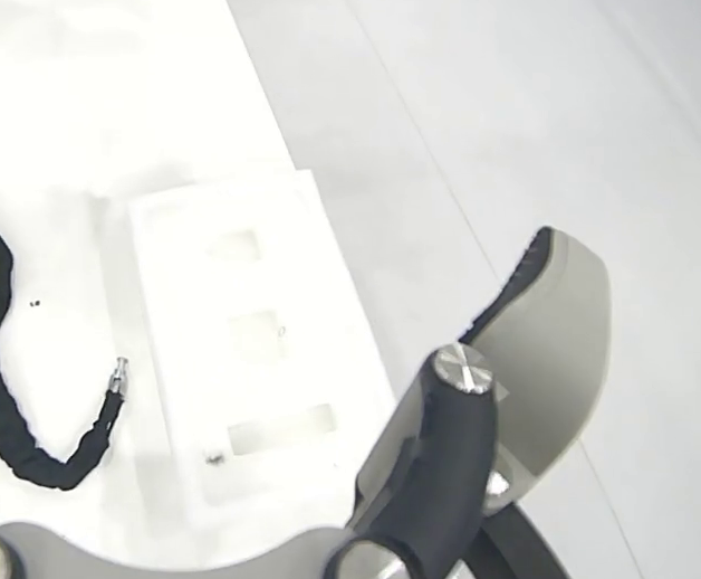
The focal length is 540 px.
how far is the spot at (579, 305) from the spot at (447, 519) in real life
0.043 meters
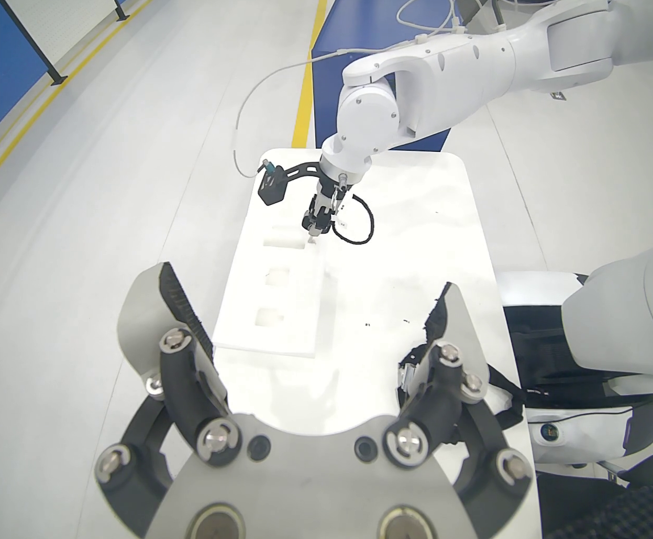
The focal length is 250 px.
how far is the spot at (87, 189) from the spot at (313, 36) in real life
2.387 meters
